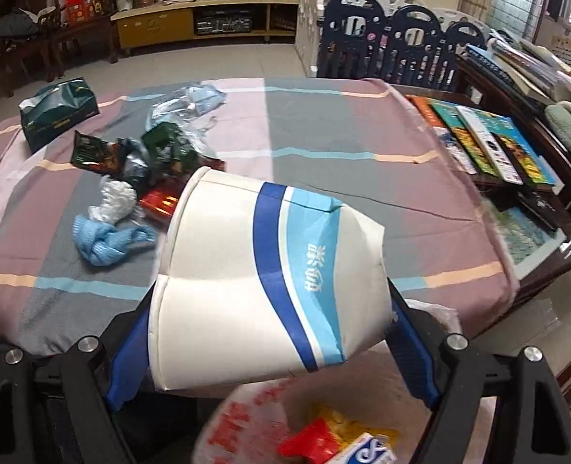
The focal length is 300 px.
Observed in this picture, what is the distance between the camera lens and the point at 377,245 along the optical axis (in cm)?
10.1

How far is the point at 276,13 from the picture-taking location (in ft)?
6.044

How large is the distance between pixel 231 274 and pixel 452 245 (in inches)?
12.46

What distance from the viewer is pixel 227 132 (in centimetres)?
42.7

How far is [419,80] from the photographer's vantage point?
151.9cm

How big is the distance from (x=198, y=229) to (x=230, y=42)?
2.468 metres

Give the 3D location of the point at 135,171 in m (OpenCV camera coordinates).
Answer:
(-0.174, -0.067, 0.307)

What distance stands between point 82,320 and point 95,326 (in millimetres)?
18

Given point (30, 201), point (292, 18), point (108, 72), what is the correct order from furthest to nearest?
point (292, 18)
point (108, 72)
point (30, 201)

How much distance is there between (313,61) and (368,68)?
1.052 feet

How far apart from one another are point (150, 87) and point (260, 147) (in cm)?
32.7

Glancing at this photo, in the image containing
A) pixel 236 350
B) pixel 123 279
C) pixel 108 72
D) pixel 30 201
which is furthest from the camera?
pixel 108 72

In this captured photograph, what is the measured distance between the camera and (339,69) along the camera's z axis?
1.457m

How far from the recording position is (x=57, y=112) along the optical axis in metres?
0.373

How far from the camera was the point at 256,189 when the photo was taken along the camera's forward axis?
0.113m

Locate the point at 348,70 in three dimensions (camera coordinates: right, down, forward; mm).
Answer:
(366, -902, 1467)

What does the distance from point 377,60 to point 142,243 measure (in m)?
1.635

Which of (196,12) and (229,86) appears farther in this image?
(196,12)

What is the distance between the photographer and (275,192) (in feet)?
0.370

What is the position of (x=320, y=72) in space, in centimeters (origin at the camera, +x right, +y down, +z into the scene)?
(20.1, -88.3, 147.3)

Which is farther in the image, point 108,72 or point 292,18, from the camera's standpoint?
point 292,18

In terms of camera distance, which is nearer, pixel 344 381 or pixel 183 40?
pixel 344 381

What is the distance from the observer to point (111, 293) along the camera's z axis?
25.6cm
